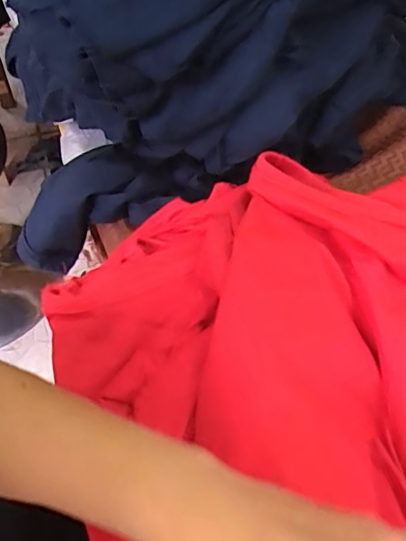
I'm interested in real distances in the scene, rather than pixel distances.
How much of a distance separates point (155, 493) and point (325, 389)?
15.0cm

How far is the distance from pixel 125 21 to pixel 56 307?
25.5cm

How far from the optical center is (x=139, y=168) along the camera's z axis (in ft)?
1.742

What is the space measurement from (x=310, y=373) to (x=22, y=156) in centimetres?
133.3

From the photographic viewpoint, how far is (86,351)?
0.409 m

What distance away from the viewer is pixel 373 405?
0.351m

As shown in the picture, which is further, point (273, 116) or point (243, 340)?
point (273, 116)

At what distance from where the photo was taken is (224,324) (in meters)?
0.356

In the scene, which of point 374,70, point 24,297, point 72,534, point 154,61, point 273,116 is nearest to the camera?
point 154,61

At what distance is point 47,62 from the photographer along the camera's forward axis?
20.16 inches

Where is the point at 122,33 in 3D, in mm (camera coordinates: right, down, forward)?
(-73, -214, 431)

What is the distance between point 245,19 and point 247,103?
7.8 cm

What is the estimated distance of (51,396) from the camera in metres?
0.299

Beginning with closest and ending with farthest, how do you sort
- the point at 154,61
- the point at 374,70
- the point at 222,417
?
1. the point at 222,417
2. the point at 154,61
3. the point at 374,70

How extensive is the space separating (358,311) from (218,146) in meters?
0.231

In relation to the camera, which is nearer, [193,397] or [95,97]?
[193,397]

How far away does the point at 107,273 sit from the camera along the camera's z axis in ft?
1.466

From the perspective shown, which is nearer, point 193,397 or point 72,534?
point 193,397

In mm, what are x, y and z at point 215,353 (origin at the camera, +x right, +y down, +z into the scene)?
(9, 57, 356)

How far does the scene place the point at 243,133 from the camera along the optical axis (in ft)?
1.622

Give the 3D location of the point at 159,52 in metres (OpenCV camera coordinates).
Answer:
(-0.037, -0.187, 0.411)

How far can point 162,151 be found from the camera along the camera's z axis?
0.499 m

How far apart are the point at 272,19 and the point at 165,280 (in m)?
0.267
